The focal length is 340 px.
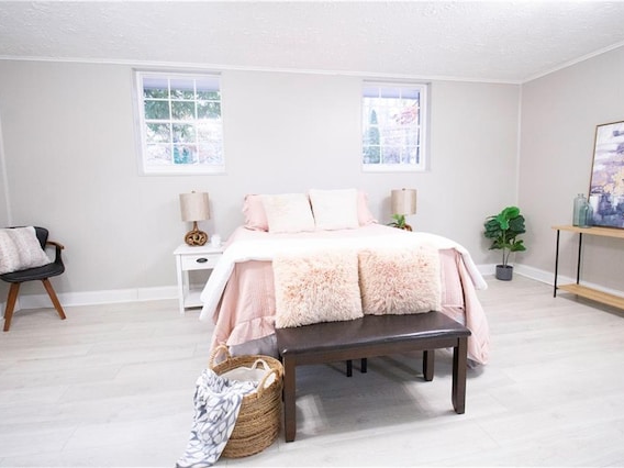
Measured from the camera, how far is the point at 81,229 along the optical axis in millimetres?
3458

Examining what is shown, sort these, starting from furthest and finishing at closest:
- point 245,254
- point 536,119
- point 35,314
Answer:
point 536,119 > point 35,314 > point 245,254

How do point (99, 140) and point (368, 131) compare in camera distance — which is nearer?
point (99, 140)

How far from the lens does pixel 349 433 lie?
154cm

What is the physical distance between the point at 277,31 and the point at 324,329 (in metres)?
2.35

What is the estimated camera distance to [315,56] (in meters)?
3.25

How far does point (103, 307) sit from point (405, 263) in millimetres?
3049

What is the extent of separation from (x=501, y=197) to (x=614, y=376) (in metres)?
2.73

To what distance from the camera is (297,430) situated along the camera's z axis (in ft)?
5.23

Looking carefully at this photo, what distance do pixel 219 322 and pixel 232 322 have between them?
7 centimetres

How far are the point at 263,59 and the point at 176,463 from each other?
3.25 meters

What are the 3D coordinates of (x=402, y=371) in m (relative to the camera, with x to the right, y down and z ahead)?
(0.55, 0.83, 2.05)

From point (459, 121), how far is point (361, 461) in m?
3.83

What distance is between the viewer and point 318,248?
1825 millimetres

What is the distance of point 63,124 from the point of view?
3.34 metres

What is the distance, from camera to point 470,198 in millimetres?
4171

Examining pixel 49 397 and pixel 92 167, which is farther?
pixel 92 167

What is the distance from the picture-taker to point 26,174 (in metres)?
3.33

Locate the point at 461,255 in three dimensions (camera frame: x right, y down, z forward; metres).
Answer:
(0.90, 0.13, 2.03)

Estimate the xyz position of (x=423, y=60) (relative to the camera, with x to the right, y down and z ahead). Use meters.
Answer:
(1.12, -1.73, 3.38)

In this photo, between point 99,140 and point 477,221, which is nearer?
point 99,140

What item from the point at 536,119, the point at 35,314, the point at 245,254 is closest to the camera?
the point at 245,254

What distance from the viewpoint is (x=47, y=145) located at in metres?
3.34
